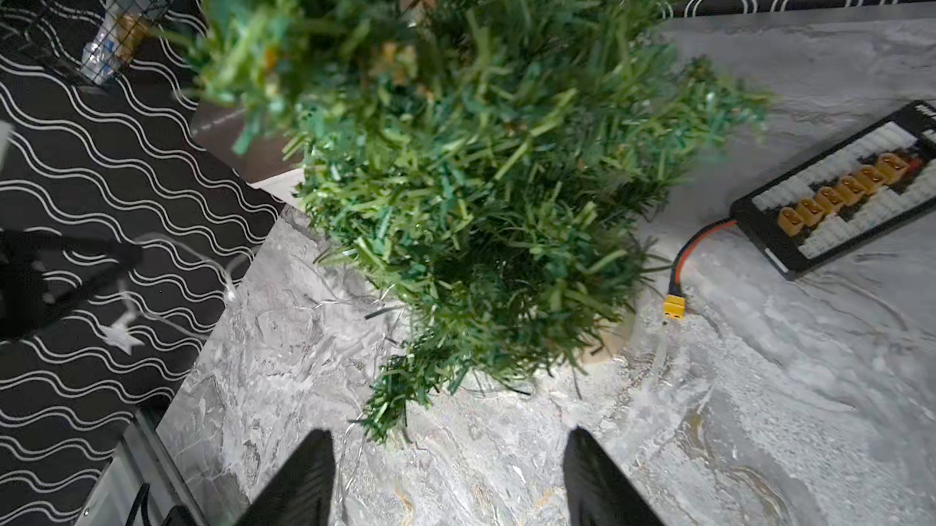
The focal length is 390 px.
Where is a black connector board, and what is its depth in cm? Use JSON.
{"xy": [912, 161], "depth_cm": 28.1}
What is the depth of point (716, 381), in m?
0.296
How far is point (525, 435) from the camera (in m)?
0.344
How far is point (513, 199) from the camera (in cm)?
15.0
